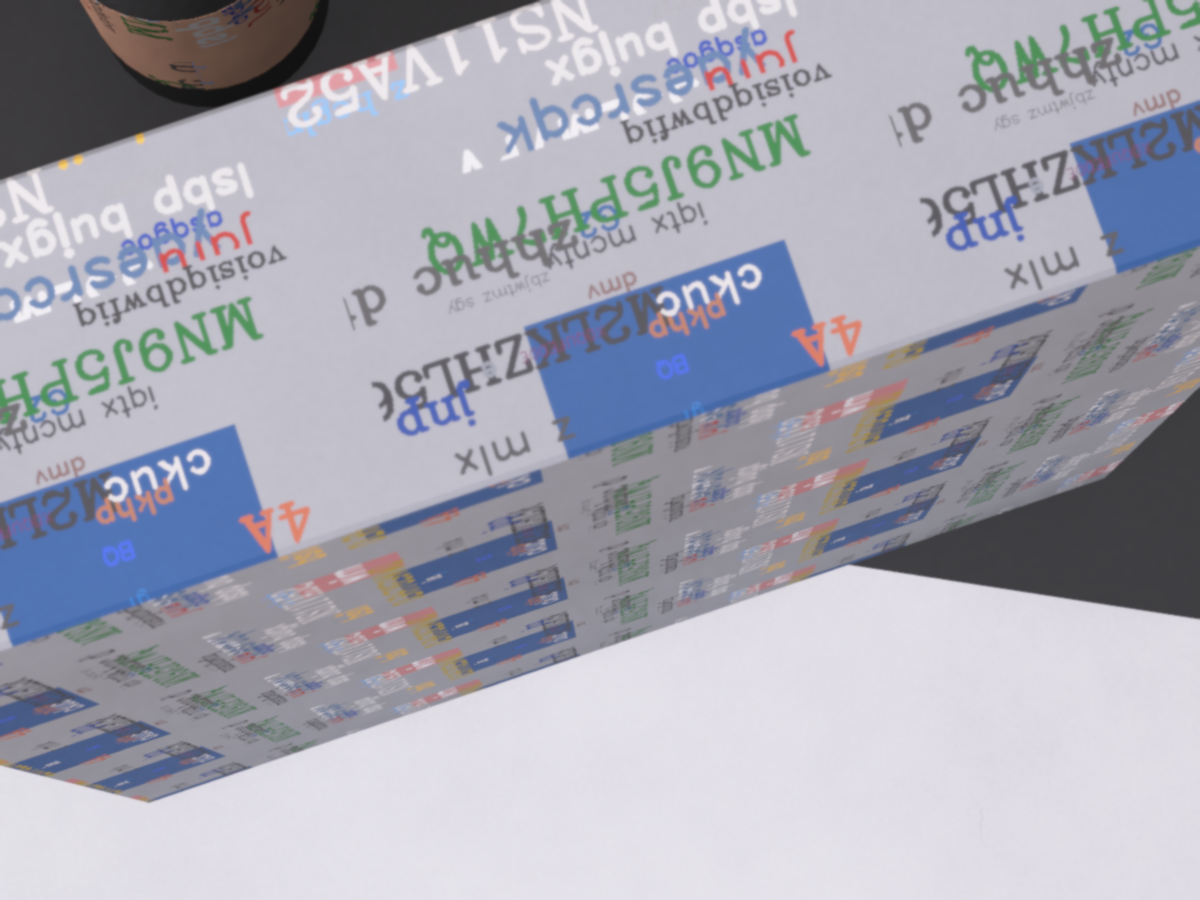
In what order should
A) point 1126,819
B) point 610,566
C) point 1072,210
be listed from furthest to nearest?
point 1126,819 > point 610,566 > point 1072,210

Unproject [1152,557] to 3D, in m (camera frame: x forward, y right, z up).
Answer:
(0.649, 0.115, -0.022)

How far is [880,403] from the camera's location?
426 millimetres

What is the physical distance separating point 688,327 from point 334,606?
0.278 feet

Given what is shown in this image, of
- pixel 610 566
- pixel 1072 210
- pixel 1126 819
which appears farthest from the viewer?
pixel 1126 819

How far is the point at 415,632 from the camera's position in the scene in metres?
0.506

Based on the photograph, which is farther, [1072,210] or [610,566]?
[610,566]

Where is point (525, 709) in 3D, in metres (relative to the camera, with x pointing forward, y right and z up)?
(0.647, -0.015, -0.054)

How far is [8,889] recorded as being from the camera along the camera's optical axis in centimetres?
64.3

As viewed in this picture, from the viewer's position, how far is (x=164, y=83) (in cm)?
65.1

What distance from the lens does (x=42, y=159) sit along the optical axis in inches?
26.18

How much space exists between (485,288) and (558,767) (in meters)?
0.275

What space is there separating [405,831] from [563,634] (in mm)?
76

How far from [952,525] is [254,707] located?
6.75 inches

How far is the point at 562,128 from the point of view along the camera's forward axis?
0.387 meters

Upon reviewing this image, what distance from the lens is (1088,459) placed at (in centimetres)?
60.1

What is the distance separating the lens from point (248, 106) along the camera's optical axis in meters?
0.388

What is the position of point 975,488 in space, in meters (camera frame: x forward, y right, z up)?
(0.583, 0.070, -0.007)

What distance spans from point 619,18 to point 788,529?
171mm

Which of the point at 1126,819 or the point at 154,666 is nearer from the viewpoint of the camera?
the point at 154,666

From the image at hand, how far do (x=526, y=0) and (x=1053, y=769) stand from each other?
0.647 ft

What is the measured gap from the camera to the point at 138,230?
38.6cm
